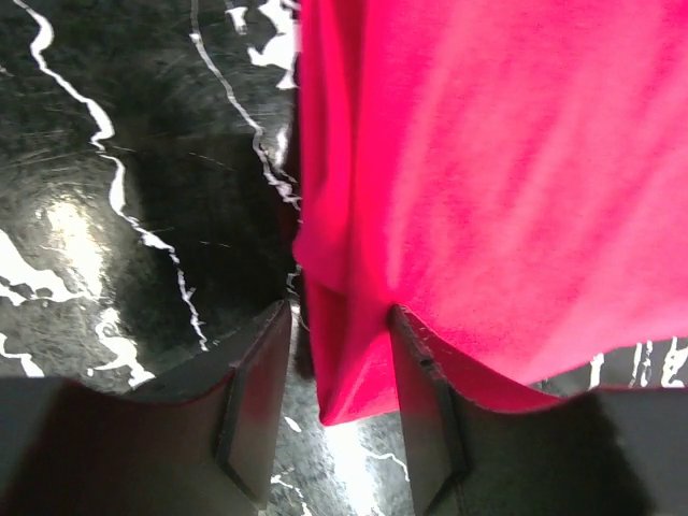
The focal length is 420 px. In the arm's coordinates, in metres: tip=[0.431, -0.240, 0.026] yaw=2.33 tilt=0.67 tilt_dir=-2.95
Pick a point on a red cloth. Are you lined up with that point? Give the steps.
Red cloth: pixel (496, 144)
Spot straight below the gripper: (340, 316)
Error right in the image ≈ 0.054 m
Error up in the image ≈ 0.059 m
Image right, in the arm's axes = (cos(yaw), sin(yaw)) = (cos(2.33), sin(2.33)) = (-0.688, 0.725)
Image up, in the arm's axes = (-sin(yaw), cos(yaw)) = (-0.725, -0.688)
Move = error right × image right + error up × image up = 0.054 × (-0.688, 0.725) + 0.059 × (-0.725, -0.688) = (-0.080, -0.001) m
Target = tip + move = (0.431, -0.240) + (-0.080, -0.001) = (0.351, -0.241) m
Distance to move = √((-0.080)² + (-0.001)²) = 0.080 m
Lined up (within 0.02 m)? 0.080 ≥ 0.02, so no
